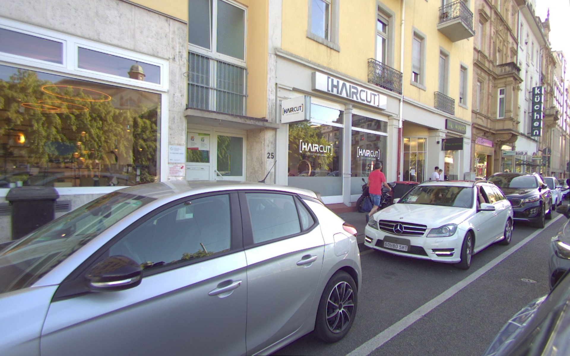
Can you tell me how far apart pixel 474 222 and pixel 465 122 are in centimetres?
1434

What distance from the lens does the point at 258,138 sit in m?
7.95

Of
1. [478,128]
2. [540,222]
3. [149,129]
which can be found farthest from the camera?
[478,128]

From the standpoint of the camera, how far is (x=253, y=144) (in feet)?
26.7

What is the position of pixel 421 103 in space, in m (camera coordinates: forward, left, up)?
(13.22, -6.28, 3.06)

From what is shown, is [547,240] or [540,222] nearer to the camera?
[547,240]

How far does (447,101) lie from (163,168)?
14909 millimetres

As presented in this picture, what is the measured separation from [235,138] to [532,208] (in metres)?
8.98

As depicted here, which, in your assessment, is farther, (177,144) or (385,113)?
(385,113)

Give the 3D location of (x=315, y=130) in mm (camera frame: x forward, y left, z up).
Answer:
(16140, -1889, 2318)

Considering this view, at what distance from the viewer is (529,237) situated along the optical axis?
23.6 ft

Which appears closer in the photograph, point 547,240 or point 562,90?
point 547,240

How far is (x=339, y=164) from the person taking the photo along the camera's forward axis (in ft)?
32.8

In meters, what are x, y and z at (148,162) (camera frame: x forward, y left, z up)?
(7.28, 3.28, 0.29)

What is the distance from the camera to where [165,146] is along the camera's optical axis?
19.9 feet

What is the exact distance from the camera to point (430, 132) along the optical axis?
609 inches

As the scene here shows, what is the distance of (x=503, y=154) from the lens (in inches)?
893

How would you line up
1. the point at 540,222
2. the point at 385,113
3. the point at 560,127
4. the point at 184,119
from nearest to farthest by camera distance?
the point at 184,119 < the point at 540,222 < the point at 385,113 < the point at 560,127

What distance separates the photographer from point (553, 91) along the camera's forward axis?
127 feet

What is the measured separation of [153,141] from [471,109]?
60.8 feet

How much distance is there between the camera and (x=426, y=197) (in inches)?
281

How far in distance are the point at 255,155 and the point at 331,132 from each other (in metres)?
3.53

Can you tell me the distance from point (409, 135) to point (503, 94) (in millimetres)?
11280
